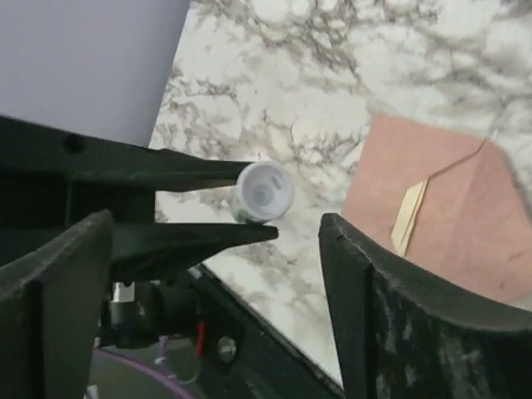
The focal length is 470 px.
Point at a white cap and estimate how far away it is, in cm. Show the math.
Location: (264, 191)
Endpoints: (263, 161), (263, 221)
Apparent size = 221 - 161 = 60 px
True size ~ 2.1 cm
Distance from the camera = focal length * true size / apparent size = 470 * 2.1 / 60 = 16.4 cm
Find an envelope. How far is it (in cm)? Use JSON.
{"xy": [435, 195], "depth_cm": 39.6}
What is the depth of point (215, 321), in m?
0.59
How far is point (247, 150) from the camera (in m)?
0.59
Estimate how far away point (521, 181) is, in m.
0.35
